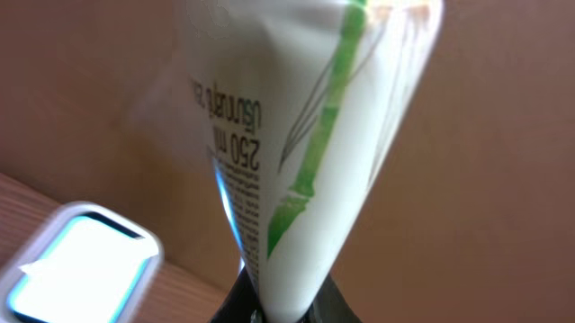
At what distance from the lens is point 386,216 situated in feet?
1.136

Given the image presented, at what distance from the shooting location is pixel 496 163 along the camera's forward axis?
30.9 centimetres

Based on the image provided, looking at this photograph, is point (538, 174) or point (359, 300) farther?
point (359, 300)

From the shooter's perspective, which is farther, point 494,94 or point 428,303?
point 428,303

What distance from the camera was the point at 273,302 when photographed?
2.65 inches

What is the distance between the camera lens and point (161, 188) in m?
0.318

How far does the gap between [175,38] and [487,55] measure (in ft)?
0.878

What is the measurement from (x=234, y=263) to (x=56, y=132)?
248mm

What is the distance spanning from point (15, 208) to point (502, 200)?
1.687ft

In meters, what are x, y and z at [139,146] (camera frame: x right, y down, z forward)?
(-0.150, -0.015, 0.292)

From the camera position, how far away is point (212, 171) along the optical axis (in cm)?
31.0

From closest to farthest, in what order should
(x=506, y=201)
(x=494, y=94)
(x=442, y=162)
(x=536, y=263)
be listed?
(x=494, y=94) < (x=442, y=162) < (x=506, y=201) < (x=536, y=263)

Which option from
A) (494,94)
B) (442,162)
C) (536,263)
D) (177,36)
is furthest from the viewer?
(536,263)

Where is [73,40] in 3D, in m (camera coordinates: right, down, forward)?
(-0.180, -0.102, 0.241)

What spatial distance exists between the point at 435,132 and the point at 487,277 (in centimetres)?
26.1

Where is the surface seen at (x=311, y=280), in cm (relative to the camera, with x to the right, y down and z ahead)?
(0.6, 2.9, 7.1)

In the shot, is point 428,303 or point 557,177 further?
point 428,303

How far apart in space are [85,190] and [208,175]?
0.460 ft

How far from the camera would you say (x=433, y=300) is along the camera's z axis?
0.435 m

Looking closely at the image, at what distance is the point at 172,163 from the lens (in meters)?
0.303

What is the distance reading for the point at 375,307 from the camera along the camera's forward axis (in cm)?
44.0

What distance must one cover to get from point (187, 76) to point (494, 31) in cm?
26.5

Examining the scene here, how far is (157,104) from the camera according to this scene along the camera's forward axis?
0.271m
